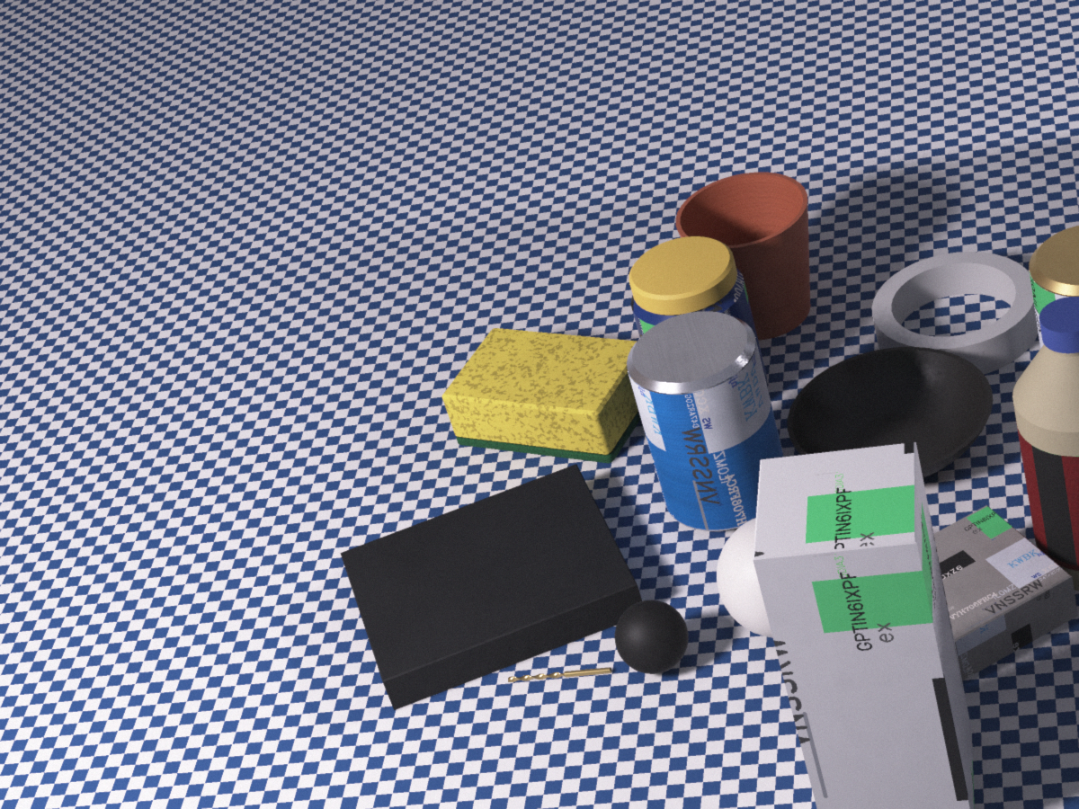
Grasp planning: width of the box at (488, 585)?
about 15 centimetres

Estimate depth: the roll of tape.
about 143 centimetres

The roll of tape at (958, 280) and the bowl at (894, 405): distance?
about 12 centimetres

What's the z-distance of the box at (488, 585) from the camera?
about 129 centimetres

